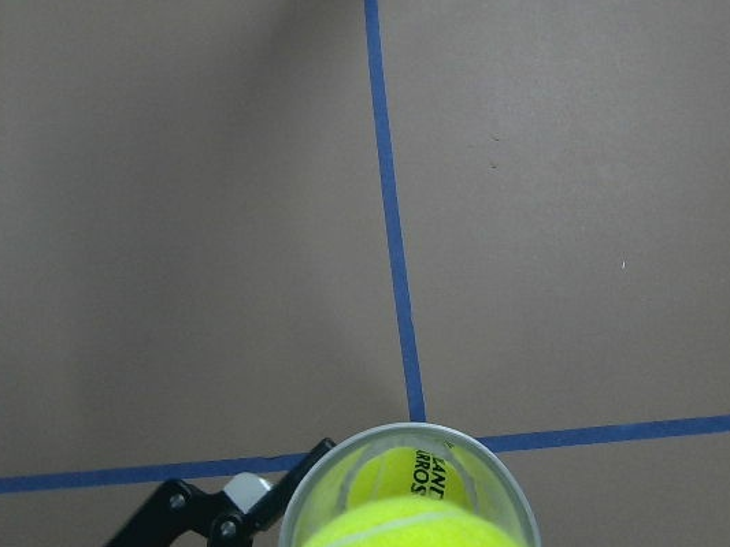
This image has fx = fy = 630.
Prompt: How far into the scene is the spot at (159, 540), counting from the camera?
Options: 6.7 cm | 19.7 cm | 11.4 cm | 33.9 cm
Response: 19.7 cm

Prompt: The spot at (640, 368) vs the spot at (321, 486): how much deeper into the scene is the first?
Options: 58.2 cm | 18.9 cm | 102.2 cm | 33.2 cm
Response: 18.9 cm

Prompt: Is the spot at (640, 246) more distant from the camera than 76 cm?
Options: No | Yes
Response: No

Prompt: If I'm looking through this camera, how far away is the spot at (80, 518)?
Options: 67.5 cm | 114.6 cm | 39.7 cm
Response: 39.7 cm

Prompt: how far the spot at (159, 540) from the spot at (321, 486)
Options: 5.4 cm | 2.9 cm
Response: 5.4 cm

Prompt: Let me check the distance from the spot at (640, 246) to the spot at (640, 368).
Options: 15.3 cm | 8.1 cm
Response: 8.1 cm

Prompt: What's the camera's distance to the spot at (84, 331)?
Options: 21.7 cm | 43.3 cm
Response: 43.3 cm

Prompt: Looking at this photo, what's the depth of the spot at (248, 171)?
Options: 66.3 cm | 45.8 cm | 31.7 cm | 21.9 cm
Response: 45.8 cm

